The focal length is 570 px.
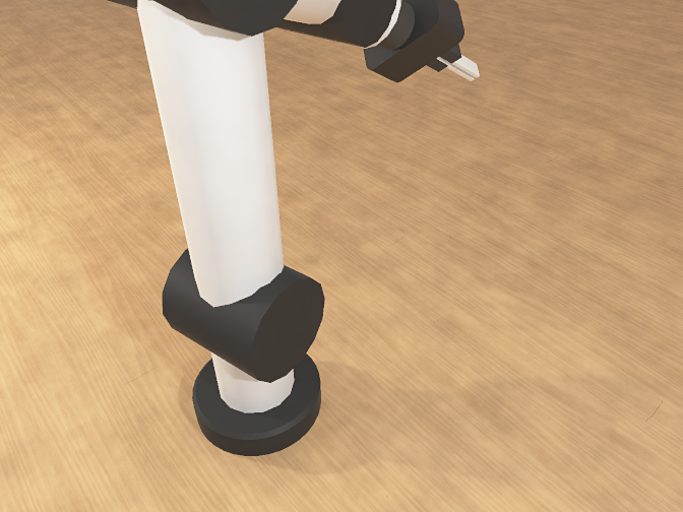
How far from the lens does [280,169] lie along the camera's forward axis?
40.08 inches

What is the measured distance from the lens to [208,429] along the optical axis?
1.820ft

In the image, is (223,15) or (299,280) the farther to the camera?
(299,280)

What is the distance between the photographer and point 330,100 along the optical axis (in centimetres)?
126.3

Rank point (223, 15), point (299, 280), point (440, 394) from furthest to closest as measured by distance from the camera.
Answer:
point (440, 394), point (299, 280), point (223, 15)

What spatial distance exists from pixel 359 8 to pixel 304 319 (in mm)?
299

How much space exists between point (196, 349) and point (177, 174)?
0.32m

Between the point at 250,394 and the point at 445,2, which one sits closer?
the point at 250,394

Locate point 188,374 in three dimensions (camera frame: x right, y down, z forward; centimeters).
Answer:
(-17.3, 13.4, 64.6)

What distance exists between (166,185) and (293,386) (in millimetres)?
529

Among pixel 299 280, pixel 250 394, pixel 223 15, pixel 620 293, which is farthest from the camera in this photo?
pixel 620 293

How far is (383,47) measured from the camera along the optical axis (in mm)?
652

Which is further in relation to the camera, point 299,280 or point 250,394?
point 250,394

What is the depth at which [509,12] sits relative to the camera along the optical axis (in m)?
1.81

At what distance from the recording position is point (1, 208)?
0.92 m

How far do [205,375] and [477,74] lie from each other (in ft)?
1.68

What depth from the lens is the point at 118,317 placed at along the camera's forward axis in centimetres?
72.0

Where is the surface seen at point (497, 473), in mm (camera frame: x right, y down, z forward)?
(149, 208, 544)

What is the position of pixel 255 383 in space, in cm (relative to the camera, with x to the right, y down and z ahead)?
(-8.0, 11.9, 53.5)

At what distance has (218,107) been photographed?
370mm

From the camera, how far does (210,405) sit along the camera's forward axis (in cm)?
56.8

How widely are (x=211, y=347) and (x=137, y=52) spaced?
127.7 cm

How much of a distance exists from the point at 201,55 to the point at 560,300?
1.854 ft
